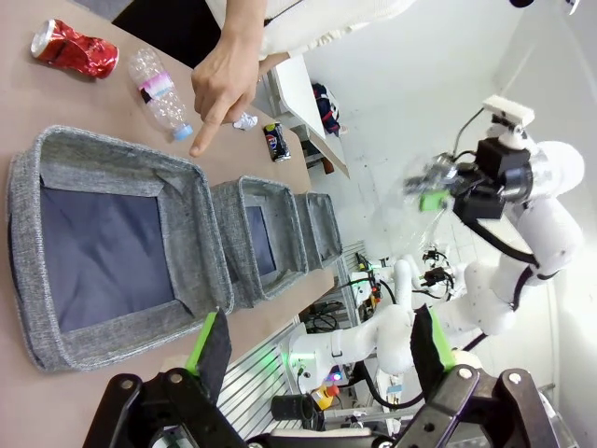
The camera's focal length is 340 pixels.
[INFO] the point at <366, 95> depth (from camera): 3404 millimetres
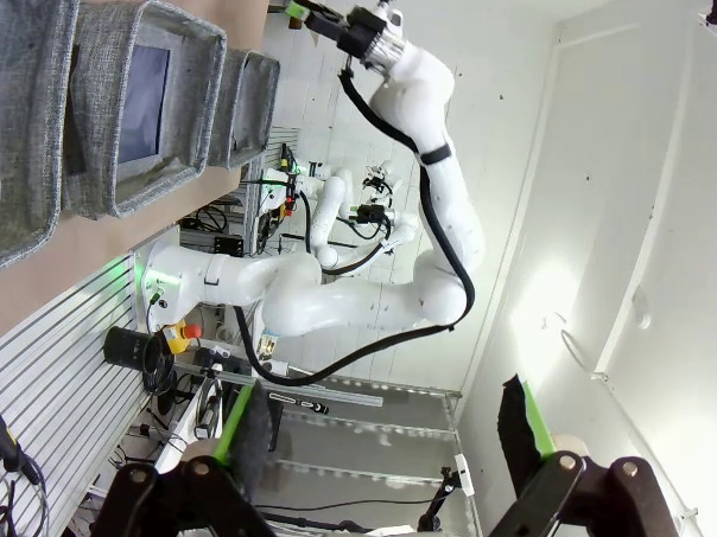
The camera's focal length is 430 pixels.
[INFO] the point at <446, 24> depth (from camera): 3092 millimetres
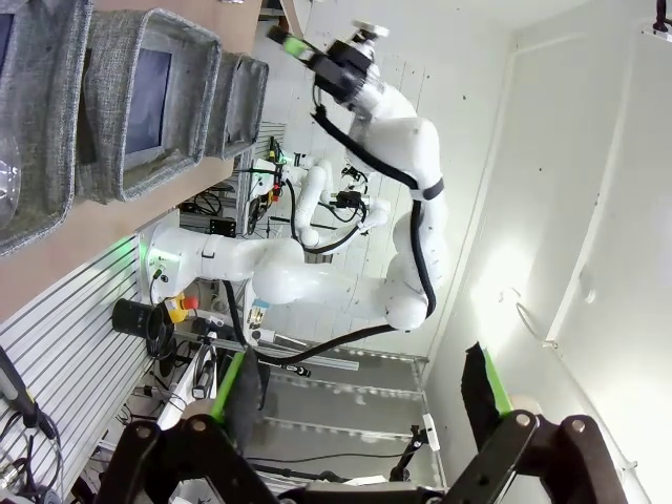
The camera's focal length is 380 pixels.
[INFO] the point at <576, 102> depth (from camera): 2035 millimetres
